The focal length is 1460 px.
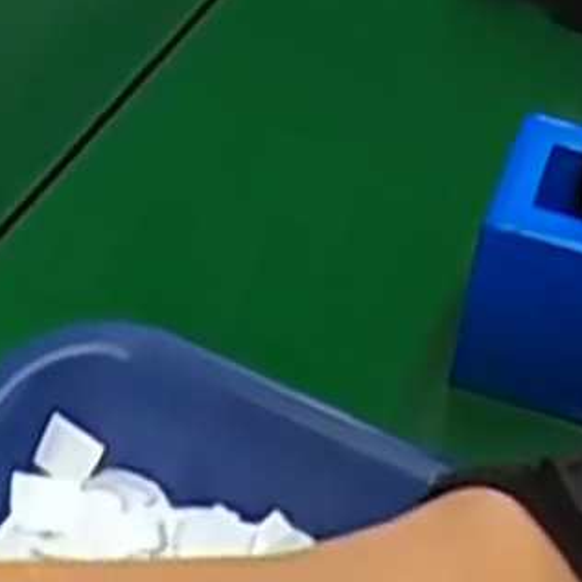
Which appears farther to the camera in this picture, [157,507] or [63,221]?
[63,221]

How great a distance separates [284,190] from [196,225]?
4.6cm

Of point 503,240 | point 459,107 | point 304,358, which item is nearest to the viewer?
point 503,240

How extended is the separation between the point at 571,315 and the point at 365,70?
0.857ft

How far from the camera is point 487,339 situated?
434 mm

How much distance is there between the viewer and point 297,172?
686 mm

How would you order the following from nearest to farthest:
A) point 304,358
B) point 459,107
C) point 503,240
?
point 503,240 → point 459,107 → point 304,358

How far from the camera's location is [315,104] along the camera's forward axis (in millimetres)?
669

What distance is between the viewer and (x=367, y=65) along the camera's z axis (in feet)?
2.137

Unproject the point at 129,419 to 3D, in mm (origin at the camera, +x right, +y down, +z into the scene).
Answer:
(-46, 36, 428)

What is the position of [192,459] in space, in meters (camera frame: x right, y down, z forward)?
(-0.028, 0.048, 0.429)

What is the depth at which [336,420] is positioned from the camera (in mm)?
413

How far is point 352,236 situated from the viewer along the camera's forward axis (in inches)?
27.44

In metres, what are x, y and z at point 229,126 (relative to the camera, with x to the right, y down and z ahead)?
(-0.029, -0.077, 0.683)

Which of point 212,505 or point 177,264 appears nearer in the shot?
point 212,505

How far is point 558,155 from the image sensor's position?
42.3 centimetres

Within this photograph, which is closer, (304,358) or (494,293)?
(494,293)

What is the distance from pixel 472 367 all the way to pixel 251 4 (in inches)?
10.47

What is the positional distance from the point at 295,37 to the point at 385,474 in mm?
297

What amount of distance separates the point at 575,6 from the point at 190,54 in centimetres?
19.0

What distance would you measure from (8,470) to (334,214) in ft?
1.016

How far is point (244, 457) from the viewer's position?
423mm

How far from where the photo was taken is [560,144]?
0.422m
